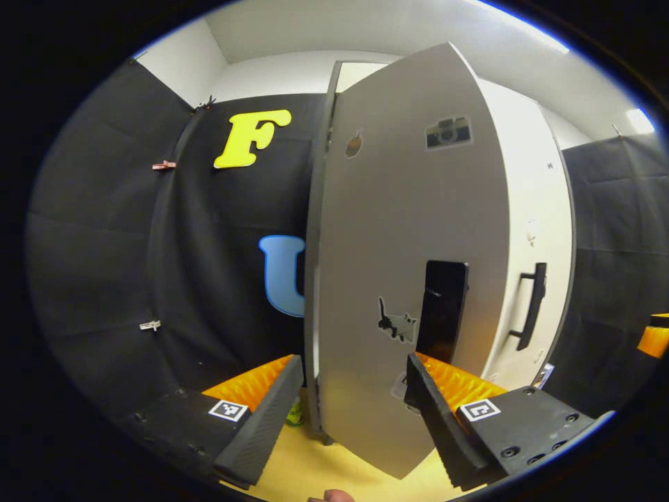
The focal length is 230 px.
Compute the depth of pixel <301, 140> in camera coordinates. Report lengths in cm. 81.9 cm
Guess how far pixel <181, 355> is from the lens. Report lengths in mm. 684 mm
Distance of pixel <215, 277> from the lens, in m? 0.762 m
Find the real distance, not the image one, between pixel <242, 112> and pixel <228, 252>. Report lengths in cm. 73.5 cm
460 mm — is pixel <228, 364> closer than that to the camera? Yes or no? no
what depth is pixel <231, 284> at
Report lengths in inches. 30.6 in
